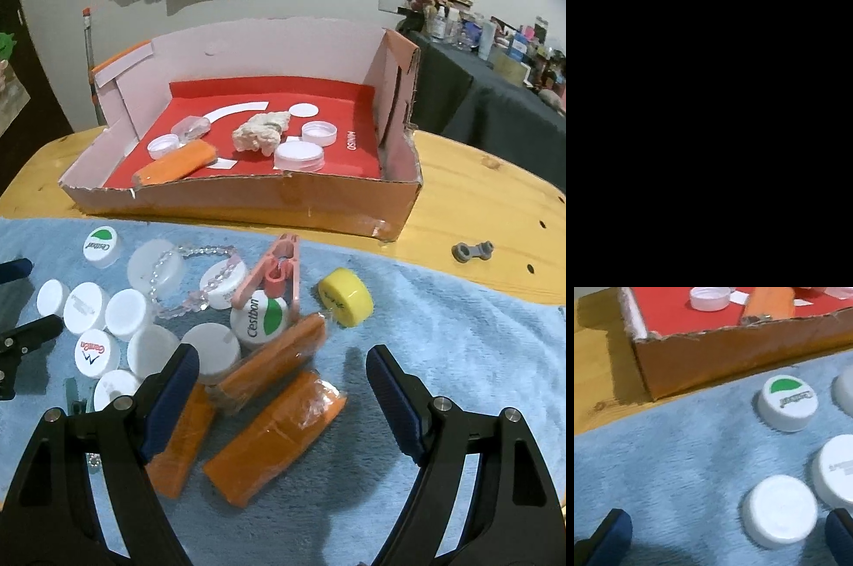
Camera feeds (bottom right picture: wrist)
(1) Looking at the plain white cap at pixel (780,517), how wide is it in inches?
Solution: roughly 1.3 in
